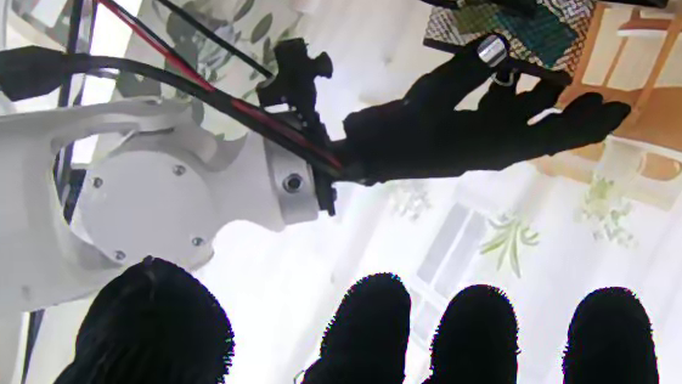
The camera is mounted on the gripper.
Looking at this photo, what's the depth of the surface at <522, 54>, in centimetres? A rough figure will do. 42 cm
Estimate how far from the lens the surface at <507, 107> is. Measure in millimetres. 424 mm
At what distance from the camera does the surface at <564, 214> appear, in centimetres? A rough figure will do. 60 cm
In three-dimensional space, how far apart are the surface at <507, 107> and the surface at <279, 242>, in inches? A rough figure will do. 24 in
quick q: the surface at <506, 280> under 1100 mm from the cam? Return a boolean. true
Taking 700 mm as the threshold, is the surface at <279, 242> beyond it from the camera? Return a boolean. true
